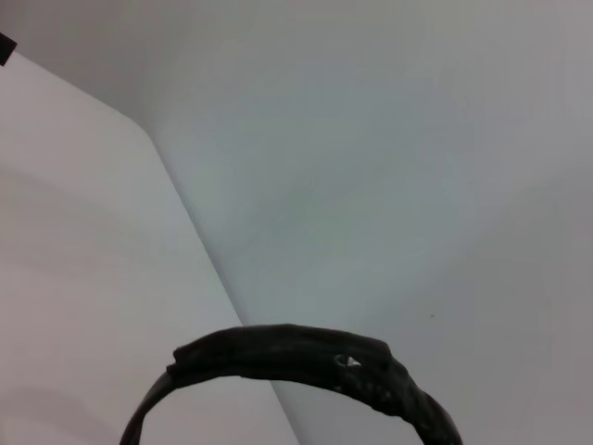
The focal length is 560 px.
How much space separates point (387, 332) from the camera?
0.468 m

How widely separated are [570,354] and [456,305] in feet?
0.284

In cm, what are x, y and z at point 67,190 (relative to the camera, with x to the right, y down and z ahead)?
(-20.3, -2.9, 48.8)

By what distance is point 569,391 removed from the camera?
0.379 meters

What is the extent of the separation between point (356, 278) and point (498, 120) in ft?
0.586

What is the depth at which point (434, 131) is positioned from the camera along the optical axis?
49.4 cm

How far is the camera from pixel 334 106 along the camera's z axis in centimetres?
56.9

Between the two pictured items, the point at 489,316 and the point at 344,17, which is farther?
the point at 344,17

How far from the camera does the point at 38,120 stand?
542 millimetres

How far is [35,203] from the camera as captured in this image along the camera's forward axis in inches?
17.32

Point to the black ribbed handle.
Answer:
(296, 357)

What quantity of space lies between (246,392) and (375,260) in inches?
6.16

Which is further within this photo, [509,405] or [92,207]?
[92,207]

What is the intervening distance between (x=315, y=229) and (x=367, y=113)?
0.123 m

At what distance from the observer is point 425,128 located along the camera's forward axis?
50.0cm

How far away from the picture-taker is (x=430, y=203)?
1.565ft

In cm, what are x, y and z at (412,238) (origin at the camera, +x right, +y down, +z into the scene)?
(9.4, 1.3, 47.8)
